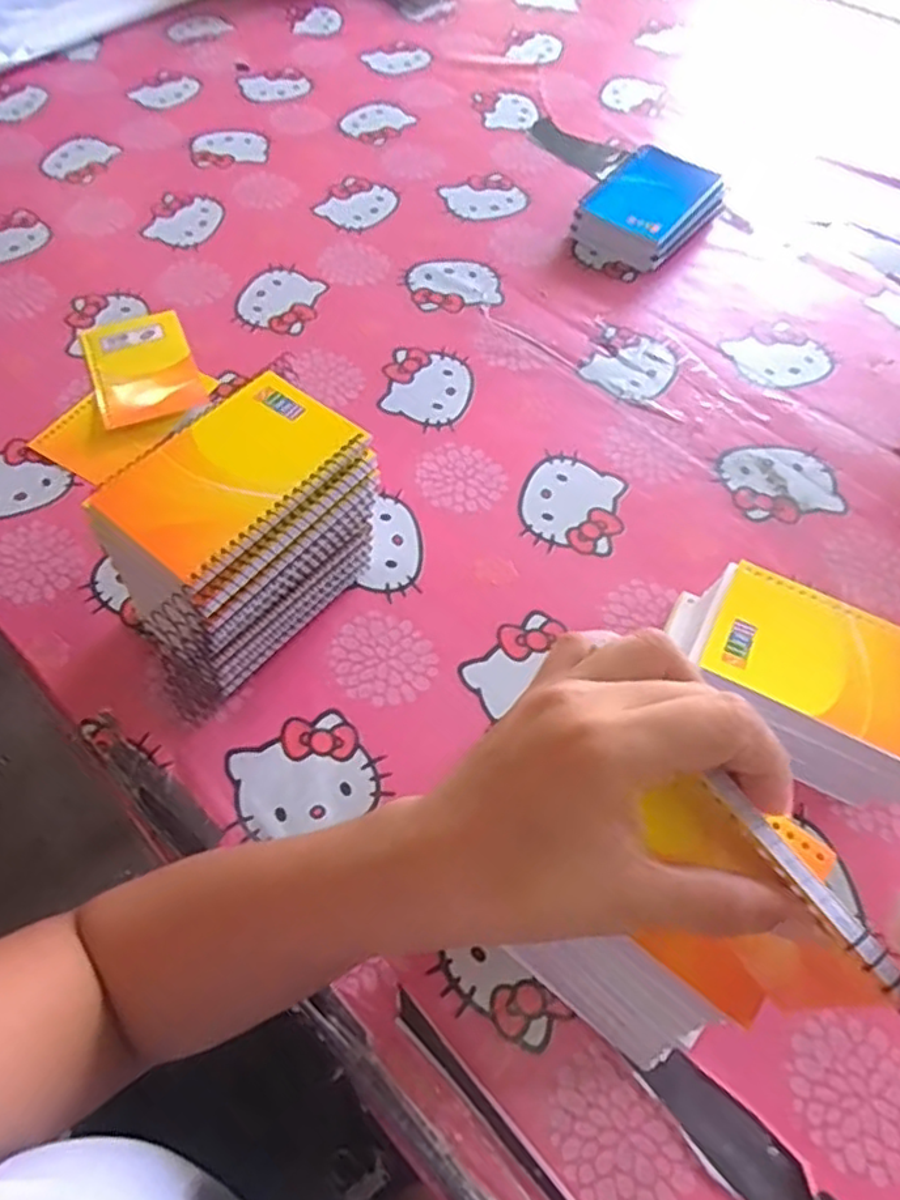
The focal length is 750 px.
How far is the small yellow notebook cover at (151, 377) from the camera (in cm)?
59.4
